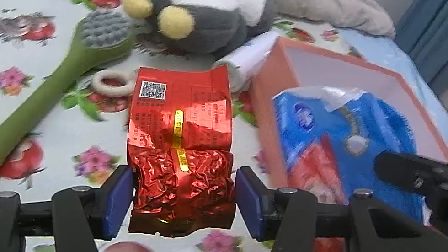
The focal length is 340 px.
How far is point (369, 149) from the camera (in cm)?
19.2
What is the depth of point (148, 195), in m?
0.14
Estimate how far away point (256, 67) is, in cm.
58.2
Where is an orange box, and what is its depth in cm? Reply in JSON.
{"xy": [281, 66], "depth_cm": 50.2}
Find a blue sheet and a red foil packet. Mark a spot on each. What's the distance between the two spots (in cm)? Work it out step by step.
Blue sheet: pixel (377, 49), depth ≈ 95.2 cm
Red foil packet: pixel (179, 126), depth ≈ 17.0 cm
Gap across the image ≈ 63.0 cm
Depth gap = 95.2 - 17.0 = 78.2 cm
Distance = √(gap across the image² + depth gap²) = √(63.0² + 78.2²) = 100.4 cm
